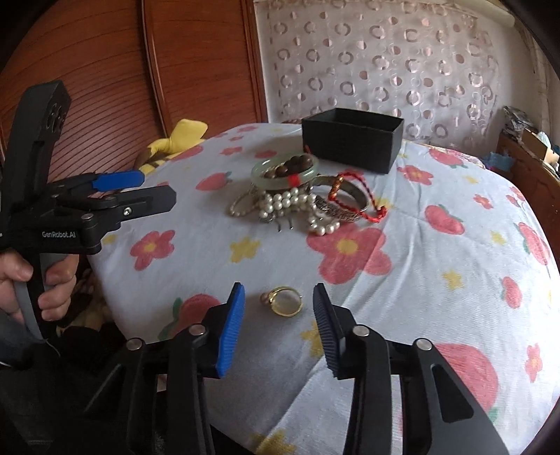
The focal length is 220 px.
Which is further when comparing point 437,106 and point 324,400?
point 437,106

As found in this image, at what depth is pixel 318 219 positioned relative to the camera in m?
0.182

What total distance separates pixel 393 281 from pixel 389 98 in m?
2.103

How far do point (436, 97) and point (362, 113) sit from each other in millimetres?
1867

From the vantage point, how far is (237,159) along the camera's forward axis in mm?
321

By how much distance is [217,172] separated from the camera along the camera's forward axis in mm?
295

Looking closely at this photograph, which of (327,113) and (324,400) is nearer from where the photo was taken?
(324,400)

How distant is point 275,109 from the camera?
2128 mm

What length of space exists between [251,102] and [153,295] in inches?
54.58

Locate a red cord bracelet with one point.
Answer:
[364,203]

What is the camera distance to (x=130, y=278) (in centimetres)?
16.0

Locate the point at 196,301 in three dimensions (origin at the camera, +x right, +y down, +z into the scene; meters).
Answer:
(-0.058, 0.046, 0.140)

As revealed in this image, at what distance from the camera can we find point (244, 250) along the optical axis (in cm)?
17.3

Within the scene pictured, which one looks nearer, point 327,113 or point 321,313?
point 321,313

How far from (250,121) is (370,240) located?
4.386 ft

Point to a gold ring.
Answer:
(285, 301)

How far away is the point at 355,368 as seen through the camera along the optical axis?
6.2cm

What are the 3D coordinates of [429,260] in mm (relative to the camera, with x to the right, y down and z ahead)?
(120, 19, 141)

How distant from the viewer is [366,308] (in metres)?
0.123
